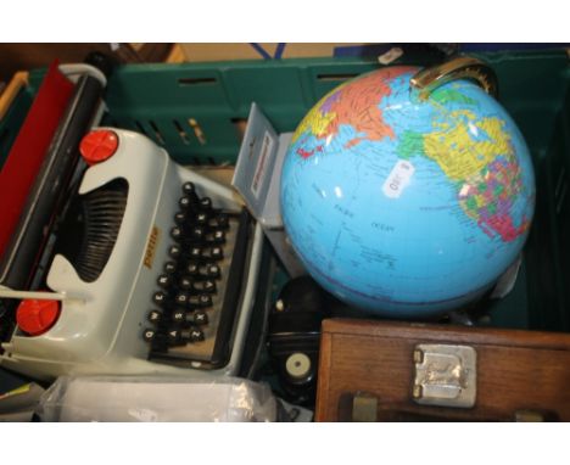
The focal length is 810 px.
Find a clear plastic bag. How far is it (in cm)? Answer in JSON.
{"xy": [156, 401], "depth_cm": 89.1}
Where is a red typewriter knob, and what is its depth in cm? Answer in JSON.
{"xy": [37, 315], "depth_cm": 88.1}
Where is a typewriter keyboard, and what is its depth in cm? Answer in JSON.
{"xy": [199, 285], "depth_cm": 100.0}
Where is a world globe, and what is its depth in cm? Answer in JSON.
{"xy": [407, 192], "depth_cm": 73.3}
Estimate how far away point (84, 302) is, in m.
0.89
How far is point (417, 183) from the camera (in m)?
0.73
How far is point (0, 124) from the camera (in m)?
1.04
